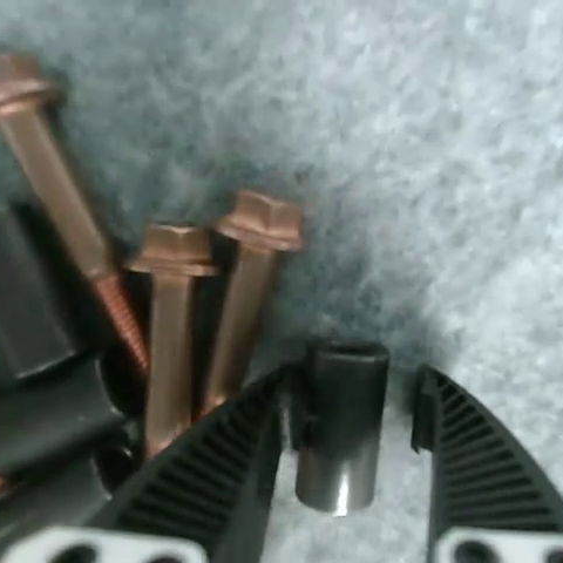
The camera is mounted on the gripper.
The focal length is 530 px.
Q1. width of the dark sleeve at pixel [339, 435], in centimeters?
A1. 1.5 centimeters

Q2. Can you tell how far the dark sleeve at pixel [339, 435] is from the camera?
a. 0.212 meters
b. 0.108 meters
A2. b

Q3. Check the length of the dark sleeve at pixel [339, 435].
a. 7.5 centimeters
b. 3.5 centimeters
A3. b

